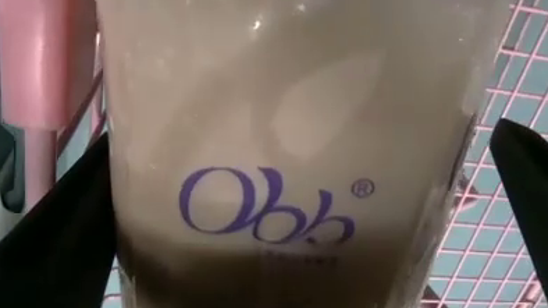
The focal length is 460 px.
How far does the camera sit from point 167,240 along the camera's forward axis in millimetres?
81

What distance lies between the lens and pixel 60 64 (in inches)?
3.56

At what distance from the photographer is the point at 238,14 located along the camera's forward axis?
0.212ft

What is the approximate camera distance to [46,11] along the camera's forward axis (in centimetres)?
8.5

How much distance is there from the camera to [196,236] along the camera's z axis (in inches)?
3.12

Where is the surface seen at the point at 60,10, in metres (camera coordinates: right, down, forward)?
(-0.041, -0.027, 0.087)

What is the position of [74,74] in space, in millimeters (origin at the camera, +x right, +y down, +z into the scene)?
(-42, -17, 95)

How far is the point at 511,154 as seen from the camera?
11.2cm

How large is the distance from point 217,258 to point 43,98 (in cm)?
4.8

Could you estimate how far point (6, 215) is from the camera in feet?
2.158

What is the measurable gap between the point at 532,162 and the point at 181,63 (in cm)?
8.3

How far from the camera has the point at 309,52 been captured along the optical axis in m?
0.066

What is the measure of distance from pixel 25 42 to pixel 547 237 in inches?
4.52

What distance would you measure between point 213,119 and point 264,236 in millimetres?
22

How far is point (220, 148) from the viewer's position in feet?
0.239

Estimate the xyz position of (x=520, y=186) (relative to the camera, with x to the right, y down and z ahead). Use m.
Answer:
(0.060, 0.008, 0.109)

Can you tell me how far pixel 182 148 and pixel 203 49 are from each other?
1.7cm
